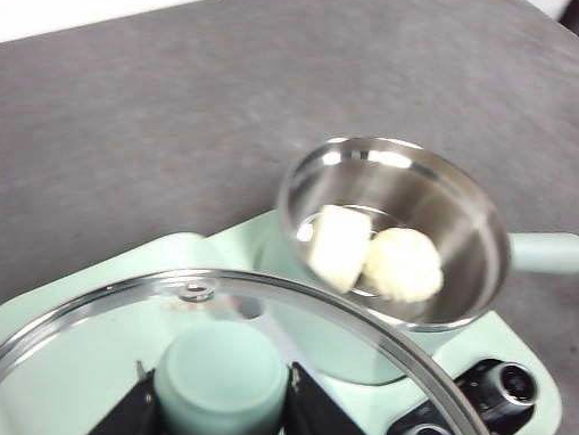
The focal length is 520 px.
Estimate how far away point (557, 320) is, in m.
0.492
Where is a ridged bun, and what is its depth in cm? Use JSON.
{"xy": [405, 263], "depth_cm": 35.4}
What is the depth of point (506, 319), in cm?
48.3
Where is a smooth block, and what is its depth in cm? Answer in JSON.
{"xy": [340, 243], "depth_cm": 34.8}
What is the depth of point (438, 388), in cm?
15.9
